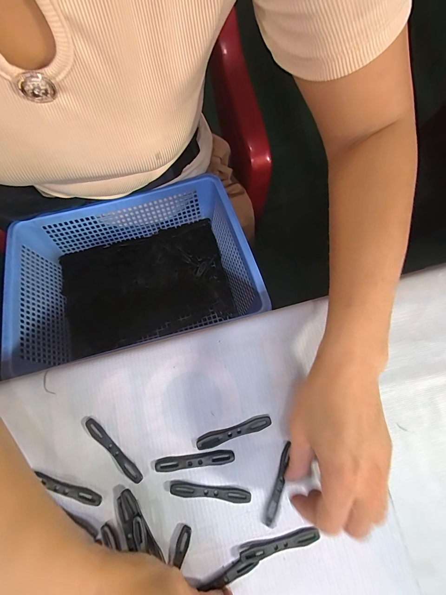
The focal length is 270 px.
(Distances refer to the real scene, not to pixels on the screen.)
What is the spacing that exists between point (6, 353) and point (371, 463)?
1.175 ft

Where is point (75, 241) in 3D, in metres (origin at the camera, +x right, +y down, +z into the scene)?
(-0.231, -0.087, 0.421)

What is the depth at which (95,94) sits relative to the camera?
17.6cm

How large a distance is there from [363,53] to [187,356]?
262 mm

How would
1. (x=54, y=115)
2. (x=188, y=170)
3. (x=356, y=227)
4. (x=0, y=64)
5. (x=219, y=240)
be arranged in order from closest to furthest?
(x=0, y=64), (x=54, y=115), (x=356, y=227), (x=188, y=170), (x=219, y=240)

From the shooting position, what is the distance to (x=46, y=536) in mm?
162

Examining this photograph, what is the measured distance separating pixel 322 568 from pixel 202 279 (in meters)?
0.348

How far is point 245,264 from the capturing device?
1.146ft

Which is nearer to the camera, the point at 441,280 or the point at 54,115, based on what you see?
the point at 54,115

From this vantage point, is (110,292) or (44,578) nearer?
(44,578)

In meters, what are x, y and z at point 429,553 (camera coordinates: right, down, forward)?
(0.177, 0.220, 0.232)

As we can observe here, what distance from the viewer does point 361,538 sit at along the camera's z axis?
0.184 m

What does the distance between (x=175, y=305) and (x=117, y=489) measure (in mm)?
243

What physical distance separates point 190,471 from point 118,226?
34.4cm

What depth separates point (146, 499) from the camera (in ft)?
0.767

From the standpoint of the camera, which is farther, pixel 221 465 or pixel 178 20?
pixel 221 465

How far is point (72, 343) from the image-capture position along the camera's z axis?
0.400m

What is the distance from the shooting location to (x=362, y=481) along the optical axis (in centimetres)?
17.2

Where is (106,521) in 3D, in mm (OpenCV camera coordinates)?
(-99, 190, 230)

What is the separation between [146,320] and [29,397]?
185 millimetres

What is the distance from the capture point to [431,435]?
25.0cm

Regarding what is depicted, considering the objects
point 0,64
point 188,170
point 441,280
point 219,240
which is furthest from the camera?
point 219,240

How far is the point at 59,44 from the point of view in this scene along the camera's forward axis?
5.79 inches
